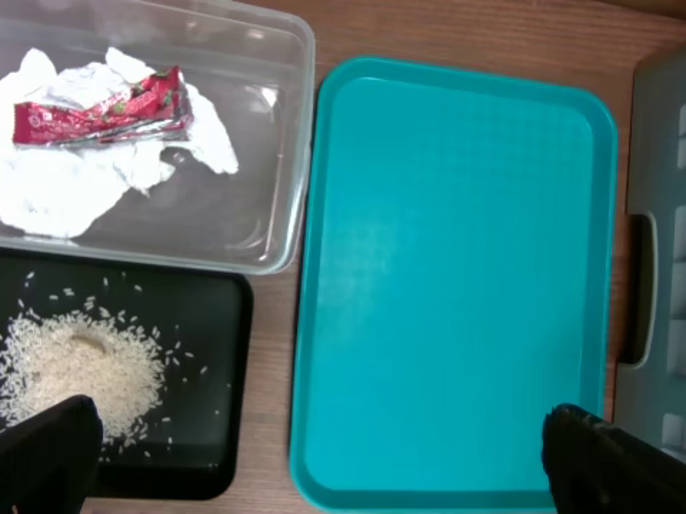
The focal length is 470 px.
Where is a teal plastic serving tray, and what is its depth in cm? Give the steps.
Pixel: (455, 313)
Edges: (303, 280), (608, 299)
Span in pixels = √((608 - 303)² + (299 - 280)²) = 306 px
Physical span ≈ 30.3 cm
Distance from the camera = focal length × physical span / span in pixels = 470 × 30.3 / 306 = 46.5 cm
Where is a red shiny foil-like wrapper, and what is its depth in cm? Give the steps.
Pixel: (146, 113)
Edges: (13, 141), (187, 100)
Span in pixels = √((187 - 13)² + (141 - 100)²) = 179 px
Physical span ≈ 13.3 cm
Distance from the camera = focal length × physical span / span in pixels = 470 × 13.3 / 179 = 34.9 cm
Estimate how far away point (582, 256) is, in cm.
46.8
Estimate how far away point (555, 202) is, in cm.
46.6
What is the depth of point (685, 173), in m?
0.420
